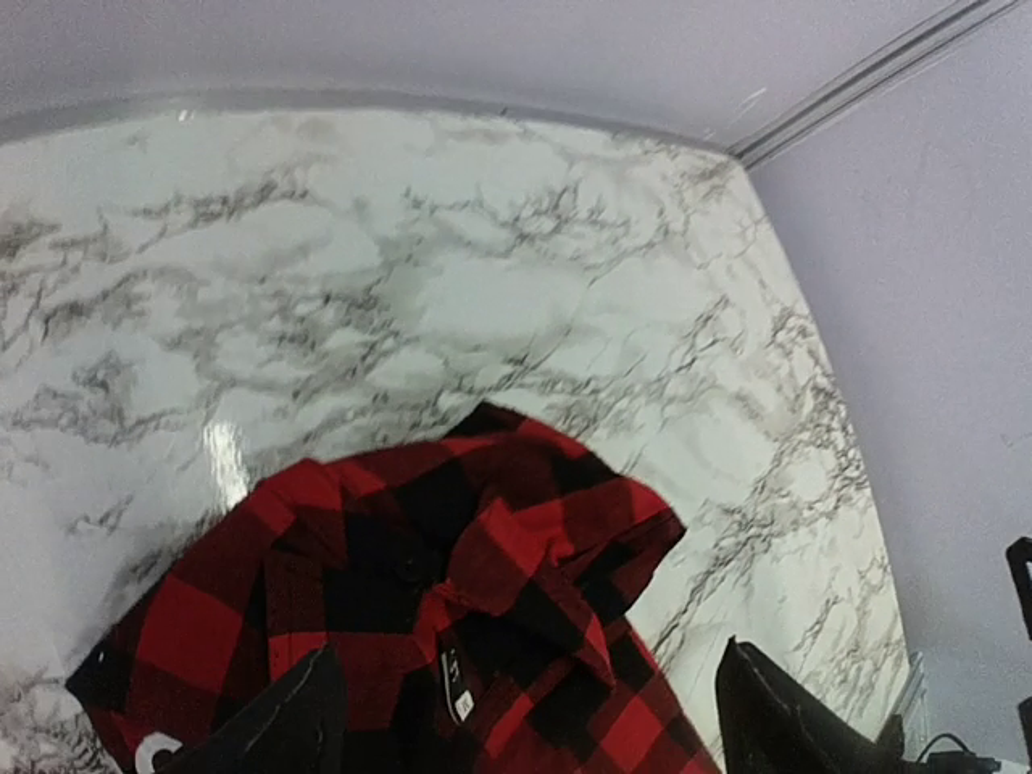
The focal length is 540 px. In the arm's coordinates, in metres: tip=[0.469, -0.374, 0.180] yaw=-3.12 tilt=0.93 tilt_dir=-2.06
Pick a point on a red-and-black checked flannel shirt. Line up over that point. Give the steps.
Red-and-black checked flannel shirt: pixel (489, 544)
Where the gripper would land: (371, 633)
Offset right in the image ≈ 0.059 m
Offset up in the image ≈ 0.038 m
Image right, in the arm's axes = (cos(yaw), sin(yaw)) = (cos(-3.12), sin(-3.12)) = (-1.000, -0.022)
Image up, in the arm's axes = (-sin(yaw), cos(yaw)) = (0.022, -1.000)
Move = offset right × image right + offset up × image up = 0.059 × (-1.000, -0.022) + 0.038 × (0.022, -1.000) = (-0.058, -0.039) m
Goal = tip + move = (0.469, -0.374) + (-0.058, -0.039) = (0.411, -0.413) m
Distance to move = √((-0.058)² + (-0.039)²) = 0.070 m
Lined up to begin with (within 0.02 m)? 0.070 ≥ 0.02, so no
